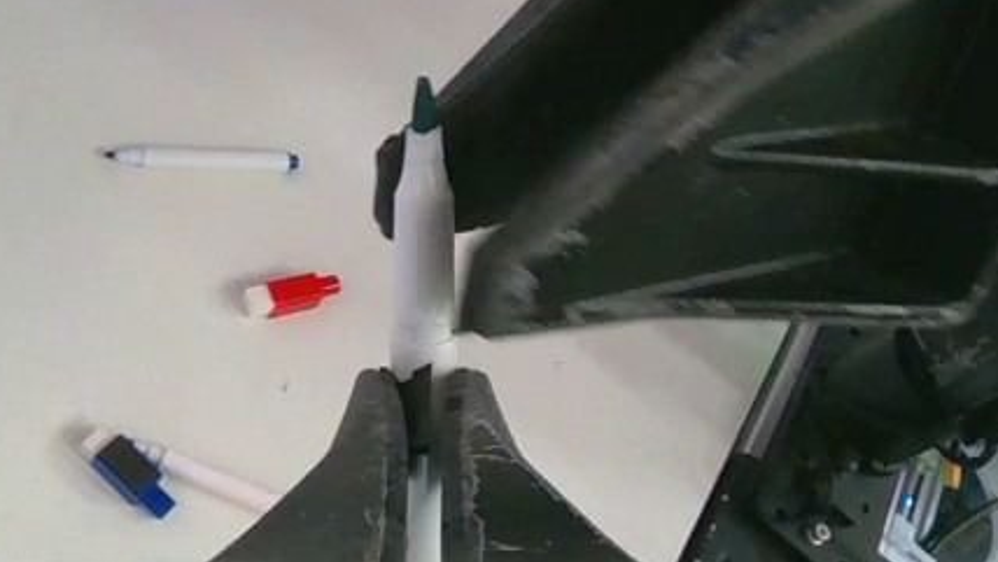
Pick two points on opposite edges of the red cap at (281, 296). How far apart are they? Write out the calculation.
True size ≈ 4.3 cm
Edges: (243, 306), (338, 283)
Apparent size = √((338 - 243)² + (306 - 283)²) = 98 px
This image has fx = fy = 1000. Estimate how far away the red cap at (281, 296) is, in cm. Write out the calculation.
Distance from the camera = focal length × true size / apparent size = 1000 × 4.3 / 98 = 43.9 cm
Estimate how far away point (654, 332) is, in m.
0.521
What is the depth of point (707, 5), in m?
0.146
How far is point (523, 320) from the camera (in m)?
0.124
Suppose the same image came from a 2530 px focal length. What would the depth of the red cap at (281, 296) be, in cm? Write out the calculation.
Distance from the camera = focal length × true size / apparent size = 2530 × 4.3 / 98 = 111.0 cm
